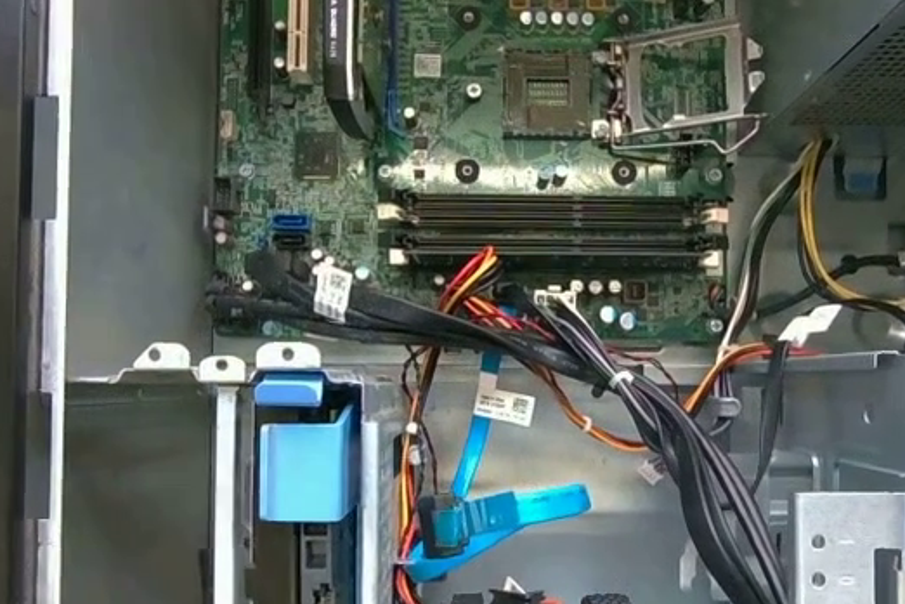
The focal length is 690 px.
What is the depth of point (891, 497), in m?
0.181
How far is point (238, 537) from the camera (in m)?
0.188
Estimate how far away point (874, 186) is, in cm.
33.9
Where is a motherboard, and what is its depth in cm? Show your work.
Position in the image: (486, 51)
Edge pixels: (219, 137), (708, 141)
Span in the image = √((708 − 219)² + (141 − 137)²) = 489 px
True span ≈ 22.8 cm
Distance = focal length × true span ÷ span in the image = 690 × 22.8 ÷ 489 = 32.2 cm
